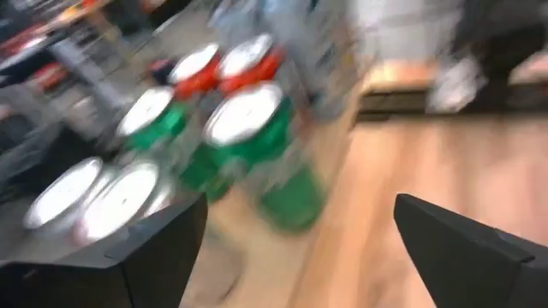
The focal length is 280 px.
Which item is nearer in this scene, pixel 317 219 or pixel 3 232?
pixel 317 219

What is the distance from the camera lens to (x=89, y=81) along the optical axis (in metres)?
2.813

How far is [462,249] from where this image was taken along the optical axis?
0.238ft

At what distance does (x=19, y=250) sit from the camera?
2053 mm

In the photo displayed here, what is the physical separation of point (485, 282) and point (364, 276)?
0.310 meters

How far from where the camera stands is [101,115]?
123.53 inches

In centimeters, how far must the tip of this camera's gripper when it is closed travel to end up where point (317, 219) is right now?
15.5

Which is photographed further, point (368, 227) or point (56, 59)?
point (56, 59)

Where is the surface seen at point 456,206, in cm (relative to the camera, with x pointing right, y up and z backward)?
(23.8, -6.6, -36.3)

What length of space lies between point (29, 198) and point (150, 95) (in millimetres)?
2162

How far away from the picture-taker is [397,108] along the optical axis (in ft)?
1.646

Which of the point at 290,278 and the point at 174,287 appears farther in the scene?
the point at 290,278

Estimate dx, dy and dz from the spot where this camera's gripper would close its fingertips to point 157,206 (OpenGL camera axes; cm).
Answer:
(-8.5, -1.3, -6.4)

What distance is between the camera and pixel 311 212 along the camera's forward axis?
0.243m

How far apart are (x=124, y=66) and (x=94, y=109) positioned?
899 mm

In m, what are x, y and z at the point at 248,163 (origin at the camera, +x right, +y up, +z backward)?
(-0.019, -0.005, -0.187)

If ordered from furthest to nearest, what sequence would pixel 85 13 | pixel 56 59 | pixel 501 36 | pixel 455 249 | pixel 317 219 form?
pixel 85 13 → pixel 56 59 → pixel 501 36 → pixel 317 219 → pixel 455 249

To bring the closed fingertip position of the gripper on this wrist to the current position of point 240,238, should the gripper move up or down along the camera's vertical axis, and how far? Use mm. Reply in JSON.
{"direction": "down", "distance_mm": 61}

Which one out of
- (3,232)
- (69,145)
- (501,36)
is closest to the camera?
(501,36)

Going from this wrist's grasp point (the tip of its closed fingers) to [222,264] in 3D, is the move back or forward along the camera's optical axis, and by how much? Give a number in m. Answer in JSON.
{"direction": "forward", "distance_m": 0.112}

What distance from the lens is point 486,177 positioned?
0.373 metres

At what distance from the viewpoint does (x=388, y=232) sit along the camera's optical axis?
1.223ft

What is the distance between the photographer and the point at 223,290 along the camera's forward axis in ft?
0.748

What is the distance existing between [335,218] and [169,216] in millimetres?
363

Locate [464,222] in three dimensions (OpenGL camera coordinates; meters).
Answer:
(0.053, -0.019, -0.078)

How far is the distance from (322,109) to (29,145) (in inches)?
96.19

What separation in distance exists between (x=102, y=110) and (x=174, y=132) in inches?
136.94
